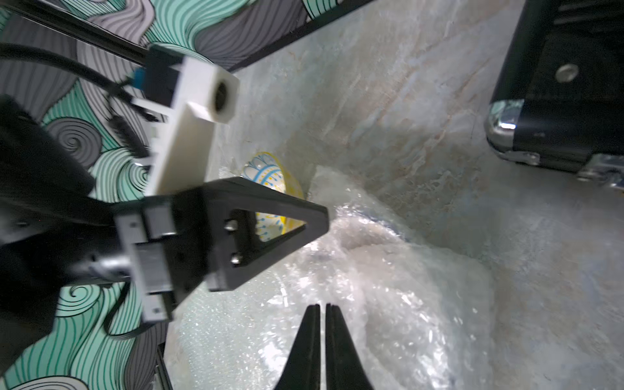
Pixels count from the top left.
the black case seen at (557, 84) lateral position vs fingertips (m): 0.097 right
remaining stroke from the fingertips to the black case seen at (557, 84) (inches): 1.4
